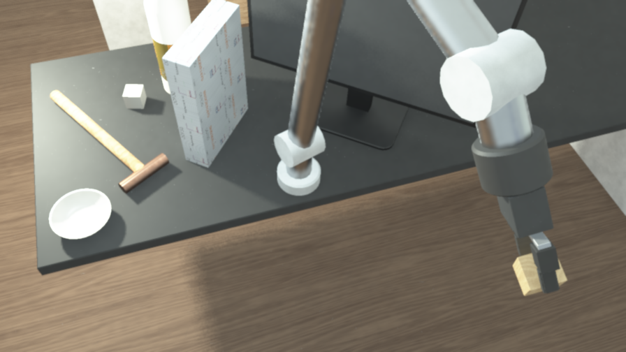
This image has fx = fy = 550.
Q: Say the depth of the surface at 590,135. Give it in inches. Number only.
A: 51.4
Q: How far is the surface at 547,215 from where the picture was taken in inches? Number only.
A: 22.7
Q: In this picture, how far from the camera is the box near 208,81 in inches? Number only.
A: 41.2
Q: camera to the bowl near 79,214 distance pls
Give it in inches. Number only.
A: 43.3
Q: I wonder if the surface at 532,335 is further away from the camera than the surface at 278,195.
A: yes
